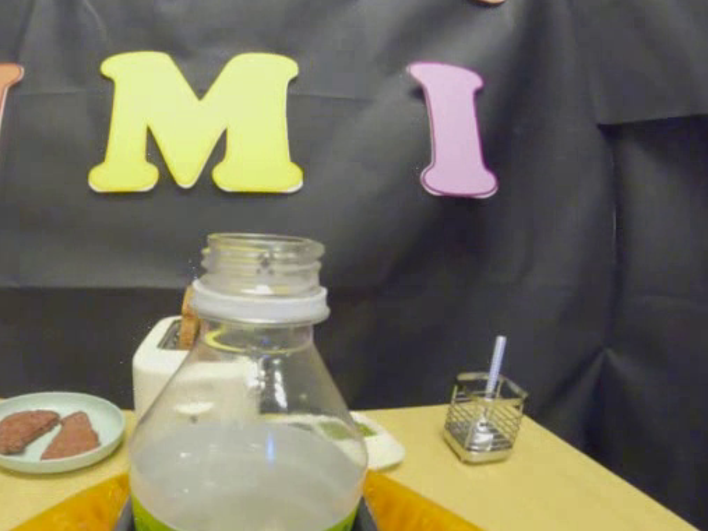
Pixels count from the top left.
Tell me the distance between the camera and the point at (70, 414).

0.474 metres

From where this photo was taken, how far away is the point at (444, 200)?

0.775 metres

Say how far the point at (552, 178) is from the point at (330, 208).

0.491 metres

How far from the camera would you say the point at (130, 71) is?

0.627 metres

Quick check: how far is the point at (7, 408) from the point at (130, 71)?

0.642 metres

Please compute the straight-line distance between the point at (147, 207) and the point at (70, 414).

0.370 metres

